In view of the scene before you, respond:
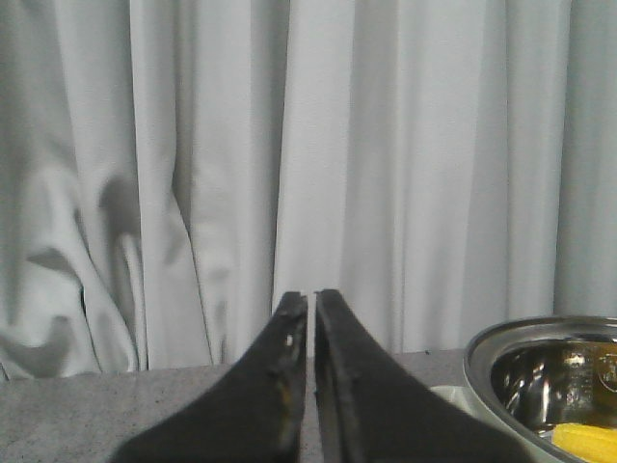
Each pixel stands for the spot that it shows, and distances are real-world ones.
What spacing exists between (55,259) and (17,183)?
0.11 meters

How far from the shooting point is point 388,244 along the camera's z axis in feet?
2.11

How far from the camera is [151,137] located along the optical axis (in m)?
0.54

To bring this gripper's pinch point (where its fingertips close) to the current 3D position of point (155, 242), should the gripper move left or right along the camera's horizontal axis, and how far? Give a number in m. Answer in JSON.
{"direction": "left", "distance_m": 0.179}

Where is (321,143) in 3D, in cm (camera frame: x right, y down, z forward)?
(1.5, -8.4, 57.9)

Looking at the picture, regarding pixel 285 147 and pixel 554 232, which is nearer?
pixel 285 147

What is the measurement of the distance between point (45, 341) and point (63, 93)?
299 mm

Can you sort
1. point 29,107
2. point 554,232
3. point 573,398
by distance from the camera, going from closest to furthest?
point 573,398 → point 29,107 → point 554,232

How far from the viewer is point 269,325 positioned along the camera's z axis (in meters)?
0.09

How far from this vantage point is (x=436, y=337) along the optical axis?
0.66m

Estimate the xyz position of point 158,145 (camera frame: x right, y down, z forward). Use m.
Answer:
(-0.172, -0.076, 0.545)

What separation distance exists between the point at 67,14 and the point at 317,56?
0.28 m

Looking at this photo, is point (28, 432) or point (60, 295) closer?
point (28, 432)

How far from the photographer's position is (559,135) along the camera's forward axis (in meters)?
0.65

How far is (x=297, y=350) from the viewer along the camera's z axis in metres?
0.08

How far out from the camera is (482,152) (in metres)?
0.61

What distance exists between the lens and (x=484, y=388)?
28.9cm

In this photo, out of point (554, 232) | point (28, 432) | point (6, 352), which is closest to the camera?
point (28, 432)

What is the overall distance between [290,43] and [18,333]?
1.504ft

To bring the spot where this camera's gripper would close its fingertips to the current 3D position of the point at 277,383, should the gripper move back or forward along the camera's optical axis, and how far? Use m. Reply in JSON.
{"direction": "back", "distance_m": 0.045}

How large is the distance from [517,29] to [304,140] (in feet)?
1.09

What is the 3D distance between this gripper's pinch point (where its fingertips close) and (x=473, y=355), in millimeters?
253

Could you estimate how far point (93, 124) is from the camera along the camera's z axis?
21.39 inches

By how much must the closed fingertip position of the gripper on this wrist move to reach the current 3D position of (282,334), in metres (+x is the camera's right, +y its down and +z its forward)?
(-0.004, -0.010, -0.028)

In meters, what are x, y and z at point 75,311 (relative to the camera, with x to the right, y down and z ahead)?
(-0.276, 0.117, 0.567)

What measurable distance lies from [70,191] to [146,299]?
17.2 centimetres
